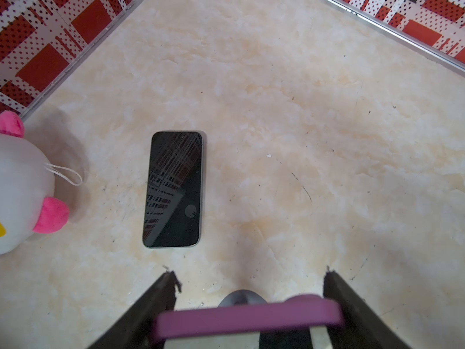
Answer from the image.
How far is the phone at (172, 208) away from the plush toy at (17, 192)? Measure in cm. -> The 3D distance between the phone at (172, 208) and the plush toy at (17, 192) comes to 15 cm.
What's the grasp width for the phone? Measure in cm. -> To grasp the phone, the gripper must open about 7 cm.
